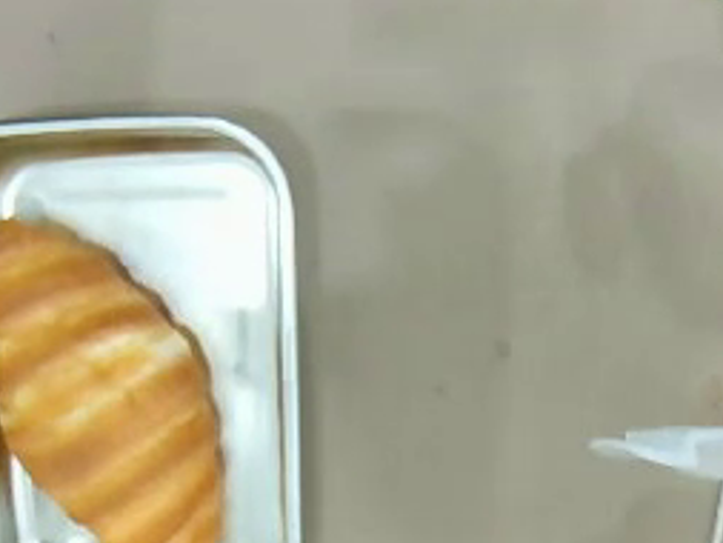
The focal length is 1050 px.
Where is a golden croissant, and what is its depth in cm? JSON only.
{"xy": [101, 387], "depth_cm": 32.7}
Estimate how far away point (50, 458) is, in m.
0.331
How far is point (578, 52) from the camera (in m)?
0.336
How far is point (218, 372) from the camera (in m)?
0.368
